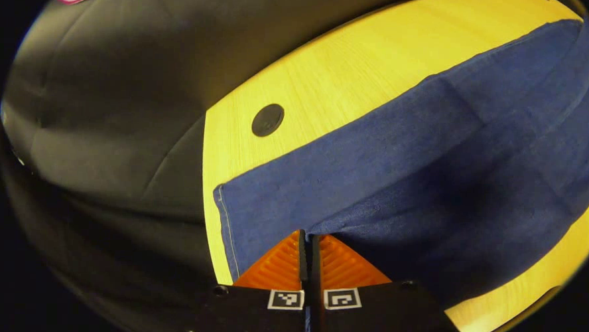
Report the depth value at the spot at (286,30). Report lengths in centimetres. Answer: Looks like 26.9 centimetres.
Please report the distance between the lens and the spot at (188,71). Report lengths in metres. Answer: 0.283 metres.
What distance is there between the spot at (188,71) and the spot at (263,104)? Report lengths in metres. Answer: My estimate is 0.147 metres.
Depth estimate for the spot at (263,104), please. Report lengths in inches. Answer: The spot at (263,104) sits about 12.0 inches away.
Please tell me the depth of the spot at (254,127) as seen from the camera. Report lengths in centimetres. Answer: 29.1 centimetres.
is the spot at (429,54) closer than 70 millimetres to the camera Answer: no
